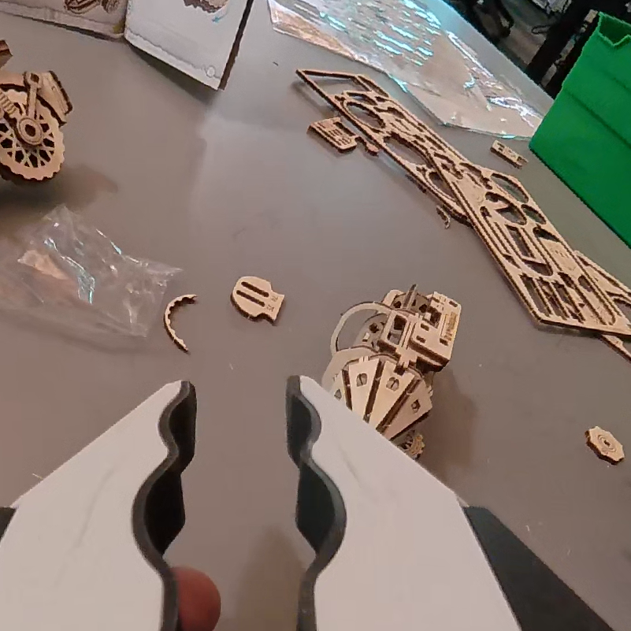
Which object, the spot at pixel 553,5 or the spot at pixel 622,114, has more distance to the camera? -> spot at pixel 553,5
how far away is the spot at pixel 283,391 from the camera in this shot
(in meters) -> 0.248
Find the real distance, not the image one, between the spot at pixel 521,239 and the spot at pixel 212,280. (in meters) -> 0.250
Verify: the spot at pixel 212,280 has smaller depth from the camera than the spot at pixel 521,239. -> yes
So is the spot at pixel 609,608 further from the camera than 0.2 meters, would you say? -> yes
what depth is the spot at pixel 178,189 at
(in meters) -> 0.322
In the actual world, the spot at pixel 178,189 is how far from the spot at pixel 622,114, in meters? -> 0.385
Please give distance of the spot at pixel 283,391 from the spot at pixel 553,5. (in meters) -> 5.555
